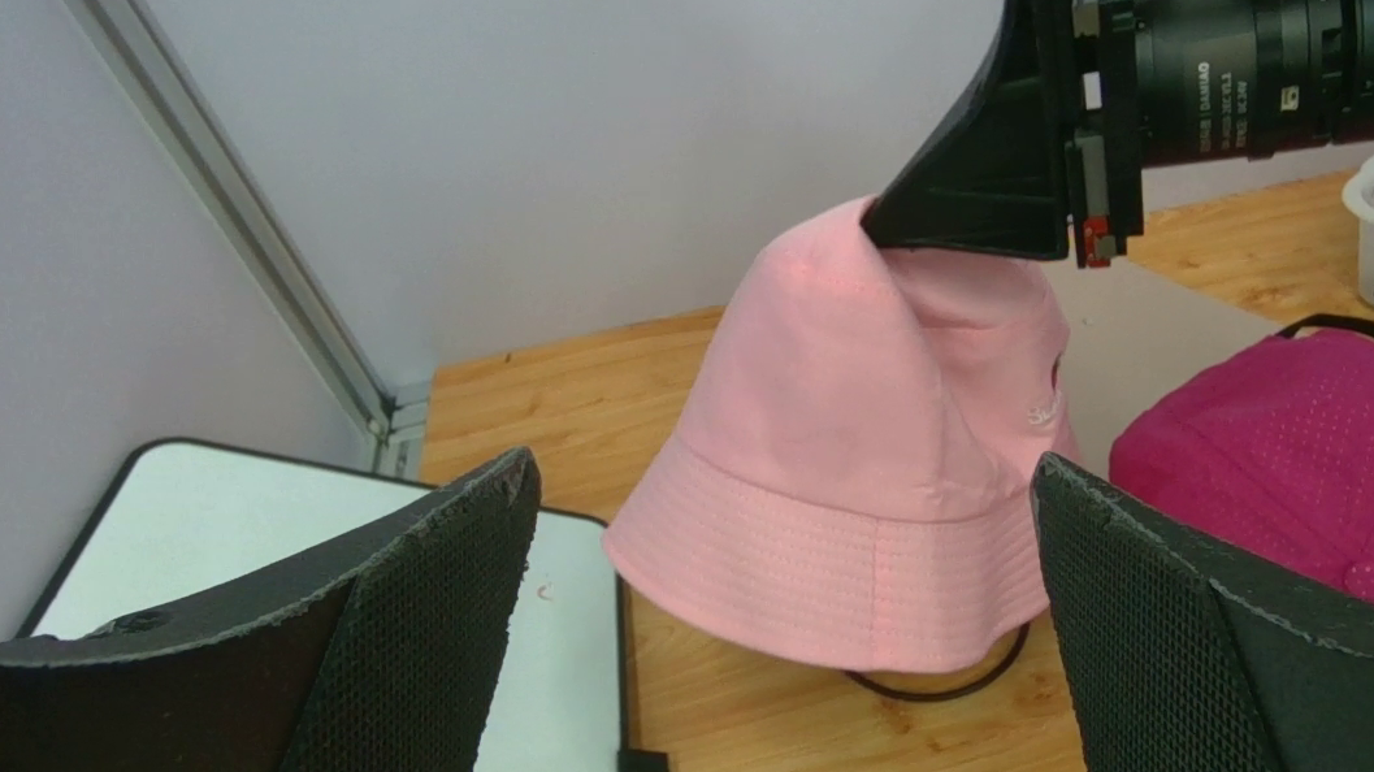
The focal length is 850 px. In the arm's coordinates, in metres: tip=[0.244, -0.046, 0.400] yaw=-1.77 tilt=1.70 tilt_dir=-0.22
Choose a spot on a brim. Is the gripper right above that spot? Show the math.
Brim: at (719, 543)
Spot straight below the gripper: below the image
Error right in the image ≈ -0.050 m
Error up in the image ≈ 0.116 m
Image right, in the arm's axes = (cos(yaw), sin(yaw)) = (cos(-1.77), sin(-1.77)) = (-0.198, -0.980)
Image up, in the arm's axes = (-sin(yaw), cos(yaw)) = (0.980, -0.198)
Move = error right · image right + error up · image up = -0.050 · (-0.198, -0.980) + 0.116 · (0.980, -0.198) = (0.124, 0.026) m
New position = tip + move = (0.244, -0.046) + (0.124, 0.026) = (0.368, -0.020) m
Distance to move = √(0.124² + 0.026²) = 0.127 m
Lined up (within 0.02 m)? 0.127 ≥ 0.02, so no
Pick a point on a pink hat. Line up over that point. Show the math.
Pink hat: at (823, 528)
Spot straight below the gripper: below the image
Error right in the image ≈ -0.005 m
Error up in the image ≈ 0.119 m
Image right, in the arm's axes = (cos(yaw), sin(yaw)) = (cos(-1.77), sin(-1.77)) = (-0.198, -0.980)
Image up, in the arm's axes = (-sin(yaw), cos(yaw)) = (0.980, -0.198)
Move = error right · image right + error up · image up = -0.005 · (-0.198, -0.980) + 0.119 · (0.980, -0.198) = (0.118, -0.019) m
New position = tip + move = (0.244, -0.046) + (0.118, -0.019) = (0.362, -0.065) m
Distance to move = √(0.118² + (-0.019)²) = 0.120 m
Lined up before moving (within 0.02 m)? 0.120 ≥ 0.02, so no
